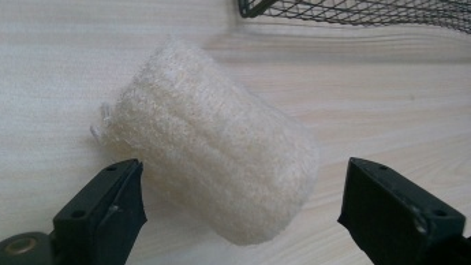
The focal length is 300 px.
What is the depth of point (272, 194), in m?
0.109
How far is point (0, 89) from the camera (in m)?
0.128
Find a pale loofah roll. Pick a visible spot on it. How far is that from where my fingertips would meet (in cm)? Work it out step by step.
Where the fingertips would meet: at (239, 178), depth ≈ 11.4 cm
Pale loofah roll: at (212, 165), depth ≈ 10.9 cm
Ahead = object depth - fingertip depth = 10.9 - 11.4 = -0.5 cm
Right of the fingertips ≈ -1.0 cm
Down from the fingertips ≈ -0.5 cm
Straight-line distance = sqrt(ahead^2 + right^2 + down^2) = sqrt((-0.5)^2 + (-1.0)^2 + (-0.5)^2) = 1.2 cm
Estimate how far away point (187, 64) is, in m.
0.106
